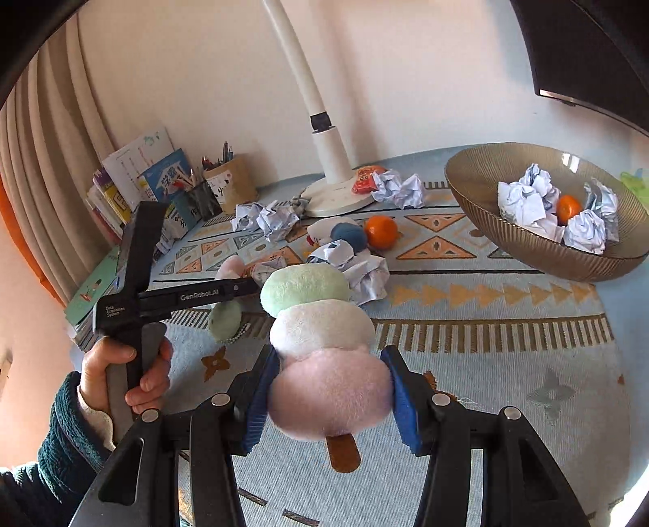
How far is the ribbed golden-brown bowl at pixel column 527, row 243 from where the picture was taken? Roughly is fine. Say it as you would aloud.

Fourteen centimetres

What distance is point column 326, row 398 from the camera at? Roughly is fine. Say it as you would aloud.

Nine centimetres

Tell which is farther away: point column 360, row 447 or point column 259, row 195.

Point column 259, row 195

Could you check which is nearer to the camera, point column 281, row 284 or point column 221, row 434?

Point column 221, row 434

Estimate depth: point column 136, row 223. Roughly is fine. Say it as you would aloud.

Fifteen centimetres

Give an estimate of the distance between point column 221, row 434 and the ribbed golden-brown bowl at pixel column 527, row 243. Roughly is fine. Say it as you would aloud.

Twenty-one centimetres

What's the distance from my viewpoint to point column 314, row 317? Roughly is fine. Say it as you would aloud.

Twelve centimetres

